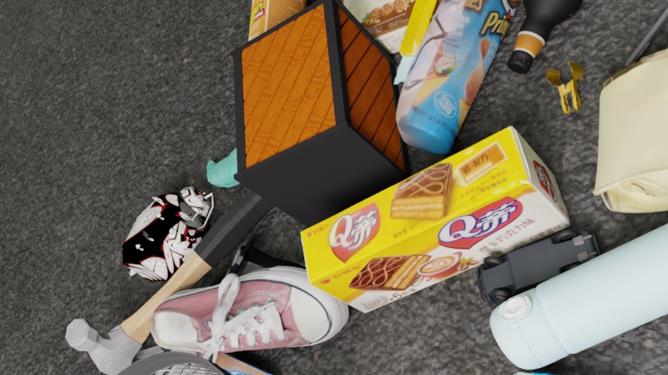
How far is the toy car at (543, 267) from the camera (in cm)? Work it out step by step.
Opposite edges: (479, 289), (593, 234)
Real size ~ 11.5 cm
Apparent size = sqrt((593 - 479)**2 + (289 - 234)**2) = 127 px
Focal length ~ 780 px
Distance from the camera = focal length * real size / apparent size = 780 * 11.5 / 127 = 70.6 cm
